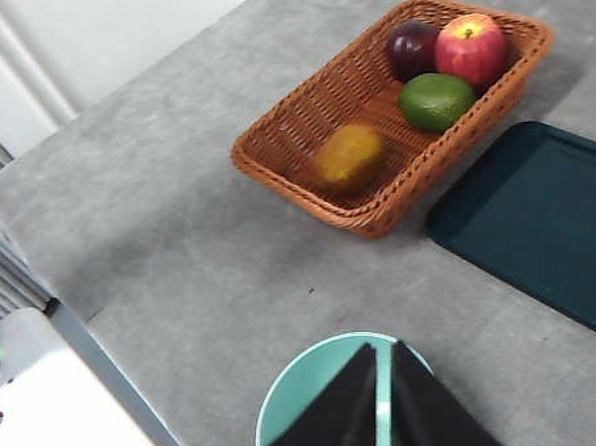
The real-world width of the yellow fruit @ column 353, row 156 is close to 7 cm.
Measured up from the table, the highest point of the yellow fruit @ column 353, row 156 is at 6 cm.
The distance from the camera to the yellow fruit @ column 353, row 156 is 52 cm.
